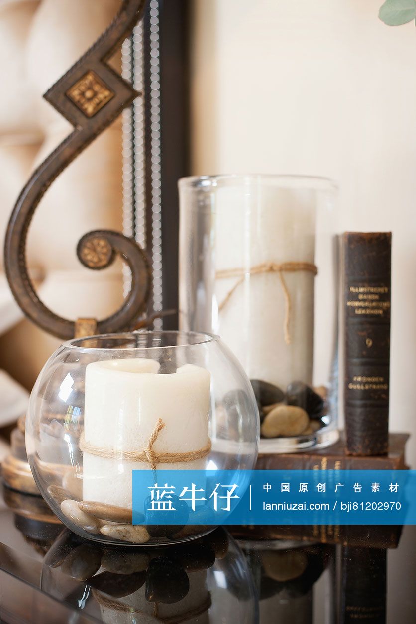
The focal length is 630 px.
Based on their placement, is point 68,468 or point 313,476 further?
point 313,476

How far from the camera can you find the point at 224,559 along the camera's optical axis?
45 cm

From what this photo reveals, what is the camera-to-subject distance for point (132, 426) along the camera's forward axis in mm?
426

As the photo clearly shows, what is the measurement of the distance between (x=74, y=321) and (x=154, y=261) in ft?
0.97

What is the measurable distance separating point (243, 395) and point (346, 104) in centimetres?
41

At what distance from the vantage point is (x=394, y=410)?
726 mm

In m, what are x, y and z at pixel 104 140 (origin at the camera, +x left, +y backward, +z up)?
(0.15, -0.92, 0.25)

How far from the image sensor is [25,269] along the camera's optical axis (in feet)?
2.08

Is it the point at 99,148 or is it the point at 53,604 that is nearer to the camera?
the point at 53,604

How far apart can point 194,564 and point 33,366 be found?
2.09 feet

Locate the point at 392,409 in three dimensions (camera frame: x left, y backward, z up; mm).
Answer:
(-214, -728, -114)

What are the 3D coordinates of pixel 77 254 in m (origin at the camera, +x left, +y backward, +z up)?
(0.13, -0.61, 0.06)

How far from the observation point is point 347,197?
741mm

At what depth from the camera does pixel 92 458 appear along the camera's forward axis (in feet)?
1.45

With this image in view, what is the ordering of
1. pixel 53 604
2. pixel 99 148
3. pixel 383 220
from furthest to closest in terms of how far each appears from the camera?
pixel 99 148, pixel 383 220, pixel 53 604

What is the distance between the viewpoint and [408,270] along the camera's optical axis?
2.31 feet

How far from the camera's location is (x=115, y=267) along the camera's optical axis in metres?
0.95

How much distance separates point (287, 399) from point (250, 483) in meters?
0.11

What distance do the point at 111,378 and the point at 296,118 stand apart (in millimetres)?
484

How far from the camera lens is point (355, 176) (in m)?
0.73

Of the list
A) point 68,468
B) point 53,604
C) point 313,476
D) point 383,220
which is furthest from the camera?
point 383,220

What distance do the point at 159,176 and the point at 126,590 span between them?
2.03ft

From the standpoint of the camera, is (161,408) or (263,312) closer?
(161,408)
